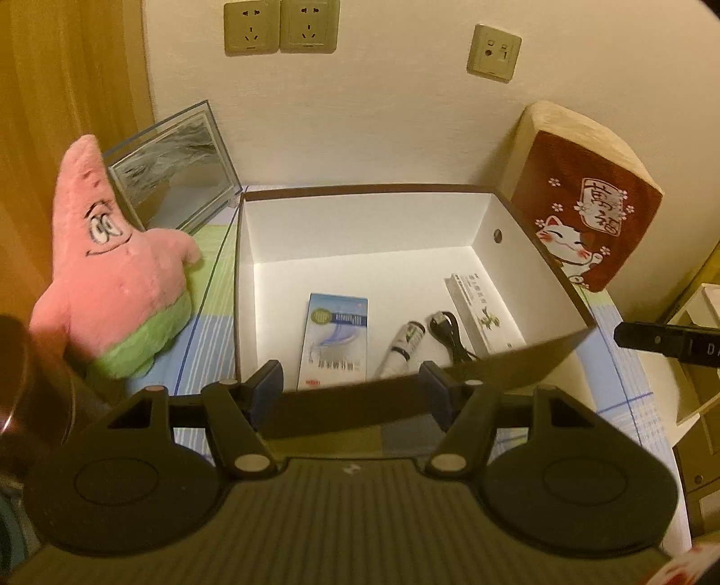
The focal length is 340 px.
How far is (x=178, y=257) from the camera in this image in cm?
34.1

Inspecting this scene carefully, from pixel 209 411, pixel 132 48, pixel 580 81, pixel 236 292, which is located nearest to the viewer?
pixel 209 411

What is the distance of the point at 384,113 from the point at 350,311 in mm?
345

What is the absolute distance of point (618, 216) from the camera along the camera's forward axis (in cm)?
36.8

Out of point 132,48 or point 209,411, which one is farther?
point 132,48

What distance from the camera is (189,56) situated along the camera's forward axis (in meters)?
0.385

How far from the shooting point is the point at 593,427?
2.40 inches

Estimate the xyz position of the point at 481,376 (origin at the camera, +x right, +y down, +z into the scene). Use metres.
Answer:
(0.115, 0.080, 0.273)

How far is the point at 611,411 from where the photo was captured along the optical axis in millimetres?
332

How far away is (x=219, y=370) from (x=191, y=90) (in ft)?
1.420

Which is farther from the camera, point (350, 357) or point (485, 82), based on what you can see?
point (485, 82)

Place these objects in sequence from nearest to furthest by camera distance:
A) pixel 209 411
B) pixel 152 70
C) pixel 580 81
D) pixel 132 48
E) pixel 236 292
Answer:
pixel 209 411, pixel 236 292, pixel 132 48, pixel 152 70, pixel 580 81

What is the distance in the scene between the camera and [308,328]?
1.121 ft

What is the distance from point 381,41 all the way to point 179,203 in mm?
390

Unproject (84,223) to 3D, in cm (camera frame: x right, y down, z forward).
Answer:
(-25.5, -5.9, 24.1)

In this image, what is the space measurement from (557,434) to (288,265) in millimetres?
417

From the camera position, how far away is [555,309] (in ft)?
1.114

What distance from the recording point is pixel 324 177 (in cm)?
58.4

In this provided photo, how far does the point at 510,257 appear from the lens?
420 millimetres

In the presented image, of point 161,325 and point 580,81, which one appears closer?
point 161,325

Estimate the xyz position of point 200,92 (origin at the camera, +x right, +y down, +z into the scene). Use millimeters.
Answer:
(-242, -311, 436)

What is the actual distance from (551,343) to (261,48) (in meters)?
0.535

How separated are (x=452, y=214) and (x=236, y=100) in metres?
0.384
